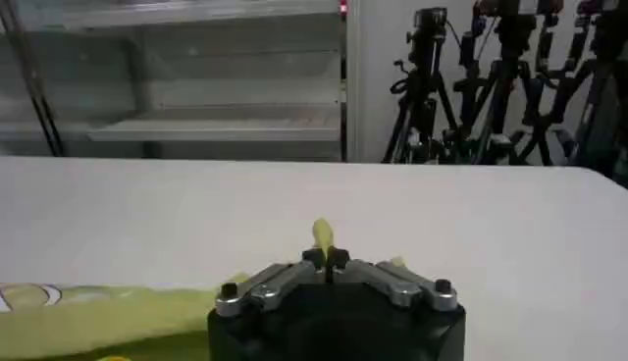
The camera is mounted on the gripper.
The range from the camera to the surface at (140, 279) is 30.5 cm.
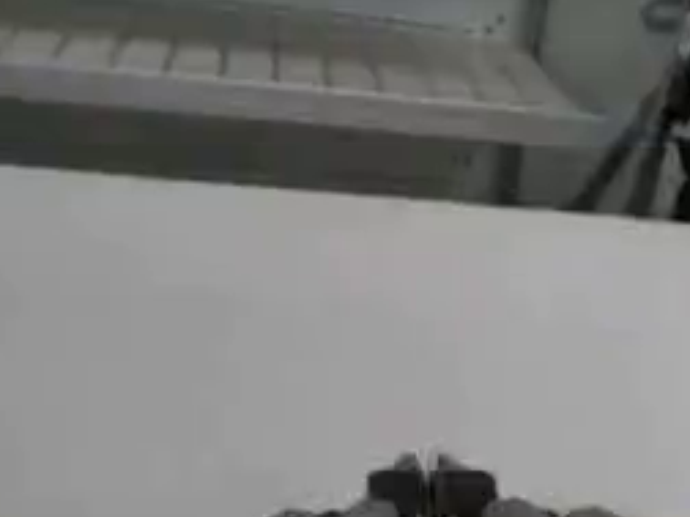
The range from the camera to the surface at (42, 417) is 31.1 cm.
